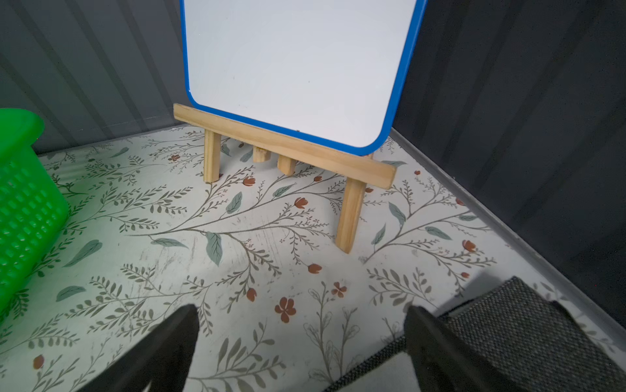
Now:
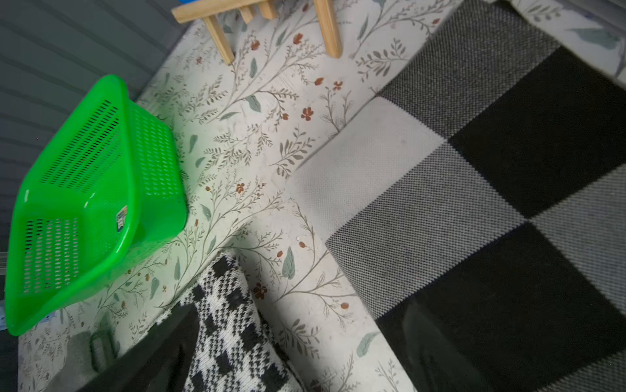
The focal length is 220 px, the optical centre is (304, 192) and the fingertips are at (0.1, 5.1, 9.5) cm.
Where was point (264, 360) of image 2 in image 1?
out of view
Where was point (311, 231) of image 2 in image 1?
out of view
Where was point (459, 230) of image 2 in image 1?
out of view
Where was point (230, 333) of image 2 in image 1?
out of view
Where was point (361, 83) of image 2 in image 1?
[372, 305]
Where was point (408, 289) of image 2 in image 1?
out of view
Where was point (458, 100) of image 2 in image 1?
out of view
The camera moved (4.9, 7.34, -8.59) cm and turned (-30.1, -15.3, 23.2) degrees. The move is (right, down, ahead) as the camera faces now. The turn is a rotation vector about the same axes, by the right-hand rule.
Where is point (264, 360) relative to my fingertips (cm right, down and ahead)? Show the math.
Same point in image 1: out of view, so can't triangulate
Estimated depth ≈ 20.2 cm
Right of the camera ≈ -3.7 cm
Down from the camera ≈ 14.4 cm
Offset = (right, down, depth) − fingertips = (-3.7, 14.4, 20.2) − (0.1, 5.1, 9.5) = (-3.8, 9.3, 10.7) cm
Between the fingers? no
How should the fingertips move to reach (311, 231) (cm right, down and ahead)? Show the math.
Same point in image 1: out of view, so can't triangulate
Estimated depth ≈ 25.6 cm
Right of the camera ≈ 0.8 cm
Down from the camera ≈ 4.2 cm
Offset = (right, down, depth) − fingertips = (0.8, 4.2, 25.6) − (0.1, 5.1, 9.5) = (0.7, -0.9, 16.1) cm
Between the fingers? no
